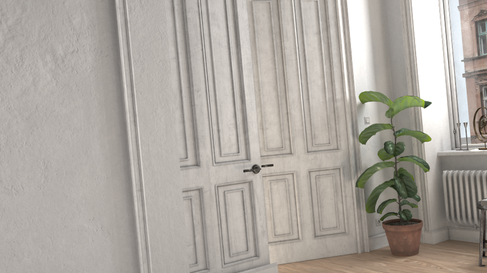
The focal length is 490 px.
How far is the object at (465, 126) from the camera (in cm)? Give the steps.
Edges: (466, 122), (467, 150)
Real span ~ 28.9 cm
Apparent span = sqrt((467 - 466)**2 + (150 - 122)**2) = 28 px
Depth = focal length * real span / apparent span = 490 * 28.9 / 28 = 505.8 cm
